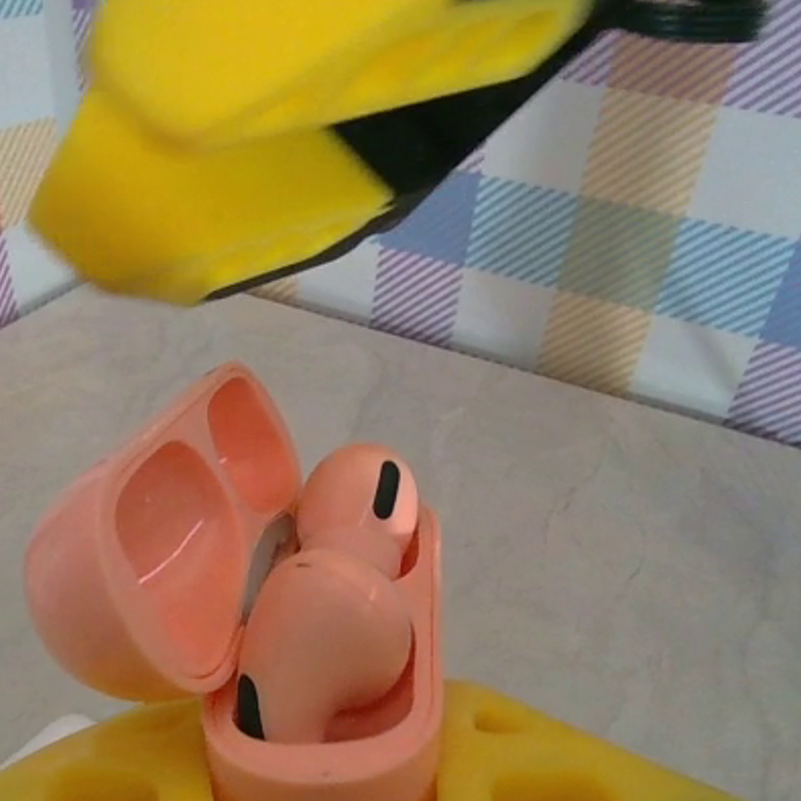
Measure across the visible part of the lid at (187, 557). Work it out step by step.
Physical size ≈ 2.0 cm
Edges: (108, 458), (240, 623)
Size in the image = √((240 - 108)² + (623 - 458)²) = 211 px
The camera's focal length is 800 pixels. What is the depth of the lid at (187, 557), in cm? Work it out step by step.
Depth = focal length × physical size / size in the image = 800 × 2.0 / 211 = 7.6 cm
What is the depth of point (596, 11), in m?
0.106
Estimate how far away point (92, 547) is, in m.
0.060
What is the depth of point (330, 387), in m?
0.705
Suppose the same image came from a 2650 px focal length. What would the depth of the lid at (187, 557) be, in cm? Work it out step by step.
Depth = focal length × physical size / size in the image = 2650 × 2.0 / 211 = 25.1 cm
